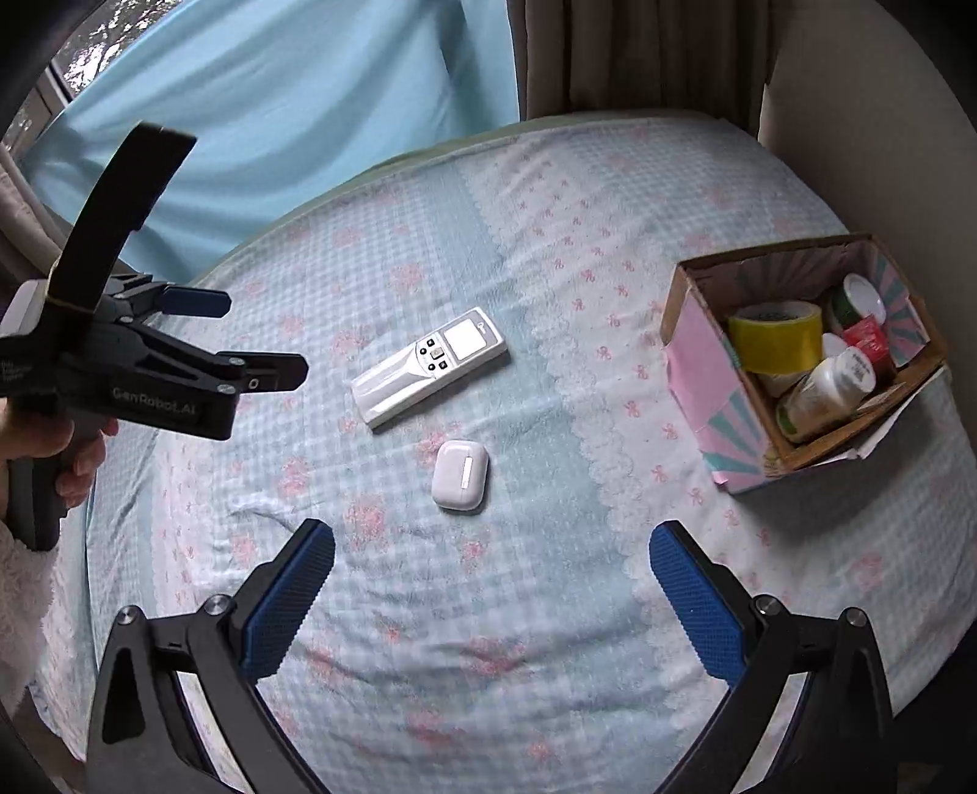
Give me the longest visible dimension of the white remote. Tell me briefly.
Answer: Around 15.4 cm, longest side.
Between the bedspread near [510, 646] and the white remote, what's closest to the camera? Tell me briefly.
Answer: Should be the bedspread.
